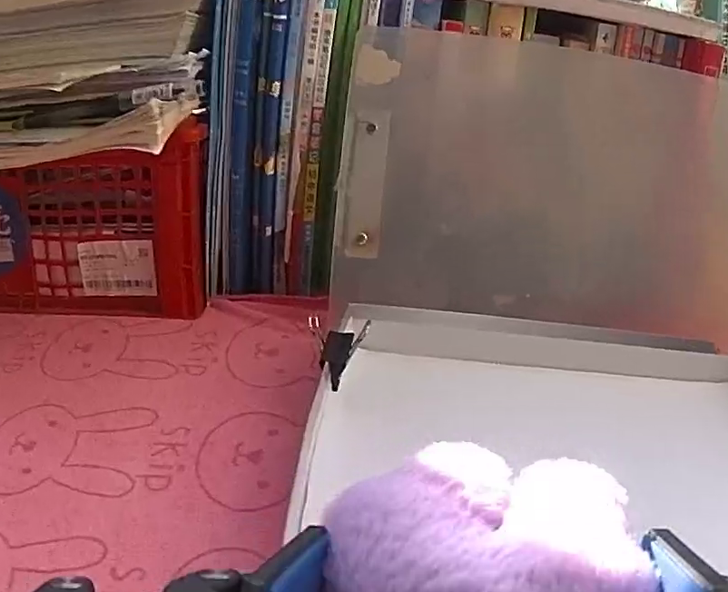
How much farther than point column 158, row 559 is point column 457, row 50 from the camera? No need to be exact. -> 161 mm farther.
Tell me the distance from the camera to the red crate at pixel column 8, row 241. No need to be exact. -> 465 mm.
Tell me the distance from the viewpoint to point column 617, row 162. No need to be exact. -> The depth is 451 mm.
